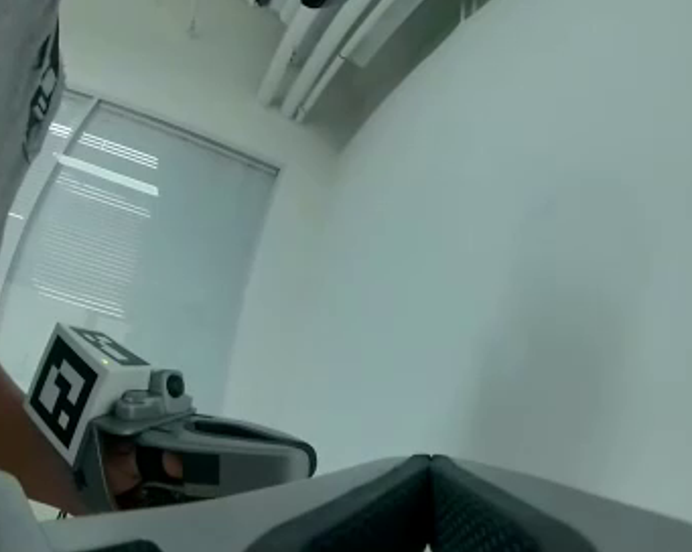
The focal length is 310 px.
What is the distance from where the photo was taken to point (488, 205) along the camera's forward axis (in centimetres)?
55.5

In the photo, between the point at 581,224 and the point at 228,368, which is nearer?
the point at 581,224

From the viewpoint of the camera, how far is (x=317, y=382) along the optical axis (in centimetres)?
103.2

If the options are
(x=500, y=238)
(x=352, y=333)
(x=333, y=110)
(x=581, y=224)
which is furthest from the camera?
(x=333, y=110)

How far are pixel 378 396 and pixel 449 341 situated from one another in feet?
0.803

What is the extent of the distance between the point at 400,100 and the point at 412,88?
0.271 ft

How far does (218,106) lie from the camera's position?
155.6cm

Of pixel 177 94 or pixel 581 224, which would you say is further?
pixel 177 94

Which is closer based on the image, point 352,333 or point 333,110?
point 352,333

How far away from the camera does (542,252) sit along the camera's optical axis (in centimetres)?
41.1

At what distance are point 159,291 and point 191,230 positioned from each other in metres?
0.304

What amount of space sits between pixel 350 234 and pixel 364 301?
0.362 metres

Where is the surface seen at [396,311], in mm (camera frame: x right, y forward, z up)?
(119, 719, -84)

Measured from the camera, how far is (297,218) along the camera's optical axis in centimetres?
158.6

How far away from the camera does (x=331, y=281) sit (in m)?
1.177

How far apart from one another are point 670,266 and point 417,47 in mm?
1686

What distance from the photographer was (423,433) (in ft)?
1.701

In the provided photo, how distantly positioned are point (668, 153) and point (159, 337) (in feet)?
5.399

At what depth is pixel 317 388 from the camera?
1017 mm

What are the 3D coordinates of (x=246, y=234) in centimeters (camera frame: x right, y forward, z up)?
(-47.5, 149.7, 20.0)

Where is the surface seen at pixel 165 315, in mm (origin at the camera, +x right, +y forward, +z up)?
(-789, 1300, -153)

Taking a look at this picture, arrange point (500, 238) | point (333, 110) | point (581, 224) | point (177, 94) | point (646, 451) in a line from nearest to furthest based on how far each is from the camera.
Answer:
point (646, 451)
point (581, 224)
point (500, 238)
point (177, 94)
point (333, 110)

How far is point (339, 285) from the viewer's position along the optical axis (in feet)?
3.565
